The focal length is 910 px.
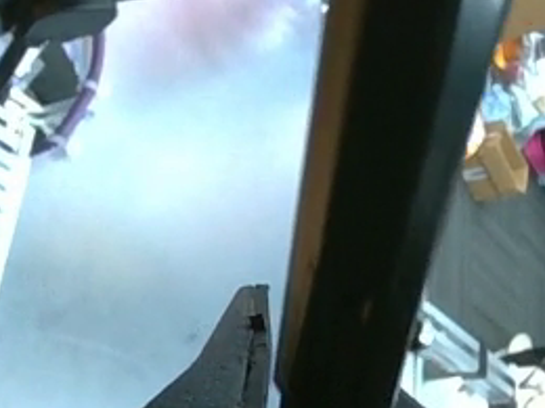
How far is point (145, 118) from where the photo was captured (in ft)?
1.774

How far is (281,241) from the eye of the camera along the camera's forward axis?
64.9 centimetres

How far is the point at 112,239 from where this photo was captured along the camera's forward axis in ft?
1.641

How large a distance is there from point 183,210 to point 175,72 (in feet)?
0.290

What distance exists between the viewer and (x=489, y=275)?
128.30 inches

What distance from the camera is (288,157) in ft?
2.214

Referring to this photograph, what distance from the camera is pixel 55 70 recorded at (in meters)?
0.477

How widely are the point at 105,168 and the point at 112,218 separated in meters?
0.028

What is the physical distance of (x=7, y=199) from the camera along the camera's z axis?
1.451 ft

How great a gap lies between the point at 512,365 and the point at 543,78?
9.683 ft

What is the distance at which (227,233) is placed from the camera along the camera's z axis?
592mm

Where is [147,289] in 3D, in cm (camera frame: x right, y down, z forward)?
(-7.1, 4.9, 51.8)

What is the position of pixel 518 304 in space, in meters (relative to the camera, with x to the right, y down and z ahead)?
(0.945, 0.386, 3.451)

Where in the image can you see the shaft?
[399, 70]

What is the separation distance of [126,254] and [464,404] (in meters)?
0.468
